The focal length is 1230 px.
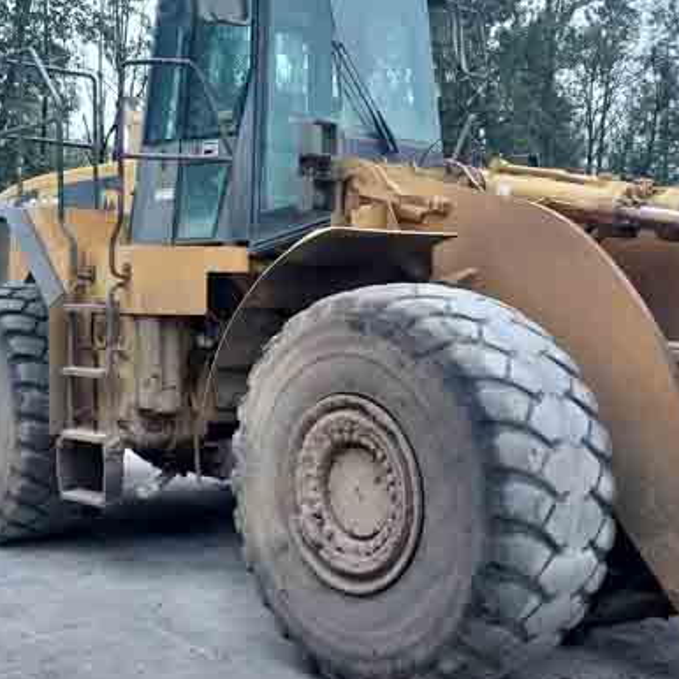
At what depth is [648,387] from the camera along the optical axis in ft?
12.3

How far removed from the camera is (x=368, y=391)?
395 centimetres

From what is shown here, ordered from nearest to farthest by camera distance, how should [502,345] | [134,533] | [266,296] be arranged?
[502,345] < [266,296] < [134,533]

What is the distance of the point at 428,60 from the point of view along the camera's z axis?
19.8ft

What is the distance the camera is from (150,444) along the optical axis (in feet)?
18.9

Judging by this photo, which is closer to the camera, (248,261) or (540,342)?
(540,342)

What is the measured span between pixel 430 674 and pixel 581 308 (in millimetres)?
1259

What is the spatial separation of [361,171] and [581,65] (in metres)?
25.2

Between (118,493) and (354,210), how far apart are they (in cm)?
179

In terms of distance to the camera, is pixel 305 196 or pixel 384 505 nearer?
pixel 384 505

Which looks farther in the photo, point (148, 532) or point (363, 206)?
point (148, 532)

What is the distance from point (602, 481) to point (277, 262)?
171cm

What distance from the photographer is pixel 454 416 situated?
3.60 meters

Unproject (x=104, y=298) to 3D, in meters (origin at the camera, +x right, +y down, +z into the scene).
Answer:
(-1.16, -0.20, 6.17)

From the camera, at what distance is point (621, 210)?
4.65m

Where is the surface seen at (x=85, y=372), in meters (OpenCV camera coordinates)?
(-1.20, 0.15, 5.90)

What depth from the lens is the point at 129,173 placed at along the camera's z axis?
6933 mm

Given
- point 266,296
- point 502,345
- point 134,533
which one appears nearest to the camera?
point 502,345

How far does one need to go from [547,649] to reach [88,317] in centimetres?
335

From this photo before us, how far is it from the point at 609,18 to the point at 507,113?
523cm

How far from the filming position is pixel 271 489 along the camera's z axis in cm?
426

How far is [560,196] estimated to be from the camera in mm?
5196

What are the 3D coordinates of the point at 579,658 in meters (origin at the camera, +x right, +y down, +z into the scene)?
(0.85, 1.13, 4.27)
